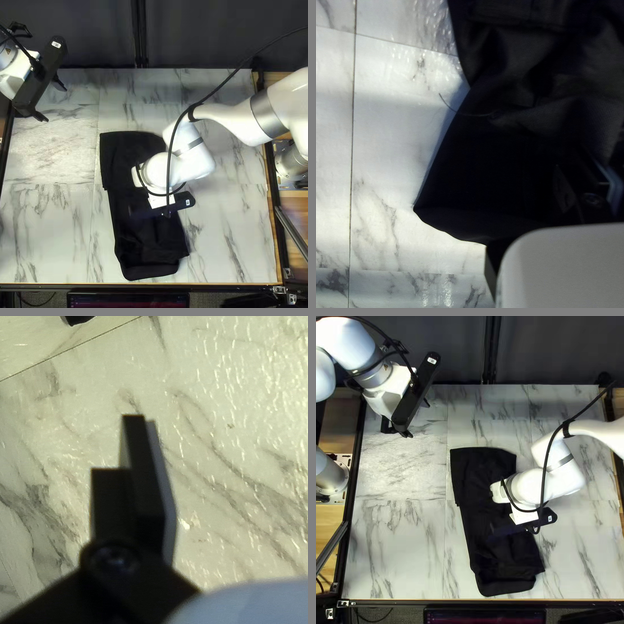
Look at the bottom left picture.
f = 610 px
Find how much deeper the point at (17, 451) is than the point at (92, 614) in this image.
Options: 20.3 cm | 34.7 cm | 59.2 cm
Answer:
34.7 cm
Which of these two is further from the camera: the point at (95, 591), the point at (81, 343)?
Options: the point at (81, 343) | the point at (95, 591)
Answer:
the point at (81, 343)
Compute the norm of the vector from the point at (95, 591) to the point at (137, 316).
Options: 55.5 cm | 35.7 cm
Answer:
35.7 cm
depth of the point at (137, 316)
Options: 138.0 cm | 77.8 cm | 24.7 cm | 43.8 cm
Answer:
43.8 cm
